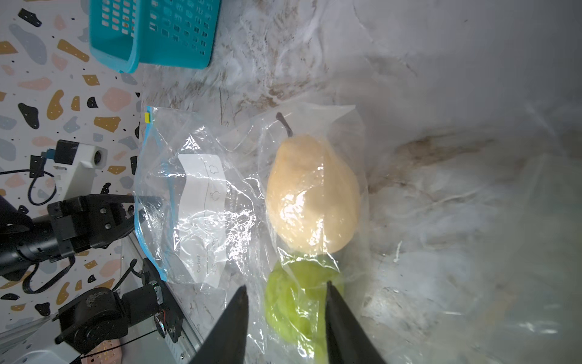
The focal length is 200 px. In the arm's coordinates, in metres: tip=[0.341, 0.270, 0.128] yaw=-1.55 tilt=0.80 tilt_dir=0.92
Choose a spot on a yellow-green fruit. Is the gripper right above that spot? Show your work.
Yellow-green fruit: pixel (296, 292)
Going straight down, the gripper lands at: (366, 243)
Error right in the picture ≈ -0.037 m
Error up in the picture ≈ -0.032 m
Picture right, in the arm's axes = (cos(yaw), sin(yaw)) = (cos(-1.55), sin(-1.55)) = (0.021, -1.000)
Picture up, in the arm's axes = (-sin(yaw), cos(yaw)) = (1.000, 0.021)
Move = error right × picture right + error up × picture up = -0.037 × (0.021, -1.000) + (-0.032) × (1.000, 0.021) = (-0.033, 0.036) m
Target = tip + move = (0.341, 0.270) + (-0.033, 0.036) = (0.308, 0.306) m
Distance to move = √((-0.033)² + 0.036²) = 0.049 m
Lined up (within 0.02 m)? 0.049 ≥ 0.02, so no
